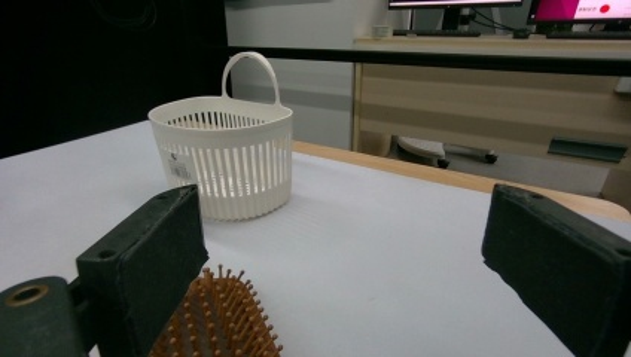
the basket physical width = 5.6 in
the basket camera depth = 11.2 in
